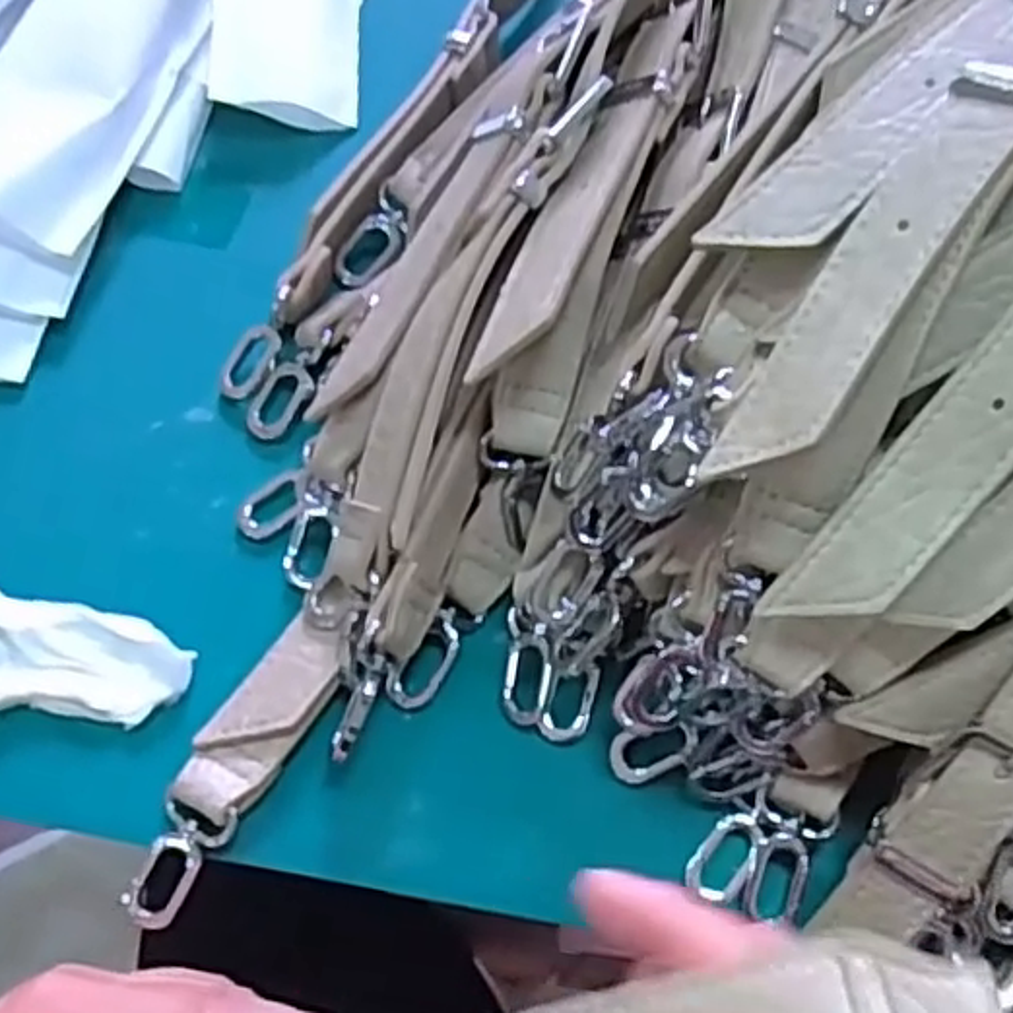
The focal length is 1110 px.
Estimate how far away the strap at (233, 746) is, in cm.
33.6
